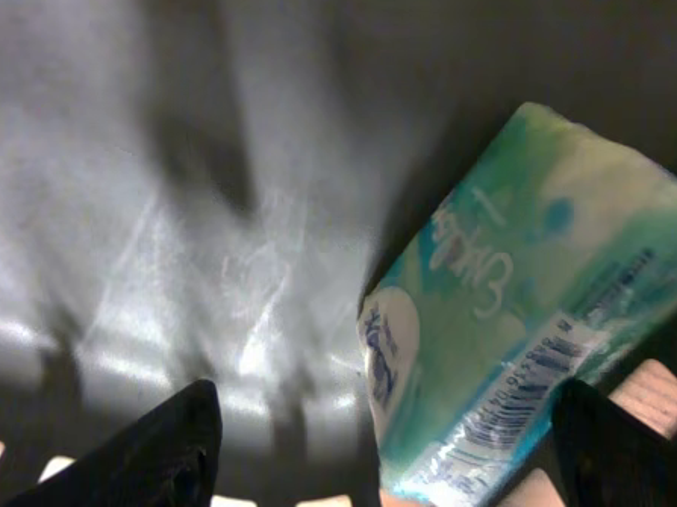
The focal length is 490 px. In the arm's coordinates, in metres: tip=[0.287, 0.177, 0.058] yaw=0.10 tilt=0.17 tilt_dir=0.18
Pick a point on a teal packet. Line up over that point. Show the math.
Teal packet: at (542, 239)
Where the gripper would land: (350, 279)
Offset right in the image ~ 0.030 m
Offset up in the image ~ 0.032 m
Image right, in the arm's axes = (cos(yaw), sin(yaw)) = (cos(0.10), sin(0.10)) = (0.995, 0.100)
Image up, in the arm's axes = (-sin(yaw), cos(yaw)) = (-0.100, 0.995)
Move = offset right * image right + offset up * image up = 0.030 * (0.995, 0.100) + 0.032 * (-0.100, 0.995) = (0.027, 0.035) m
Goal = tip + move = (0.287, 0.177) + (0.027, 0.035) = (0.314, 0.212) m
Distance to move = sqrt(0.027**2 + 0.035**2) = 0.044 m
Lined up before moving (within 0.02 m)? 0.044 >= 0.02, so no
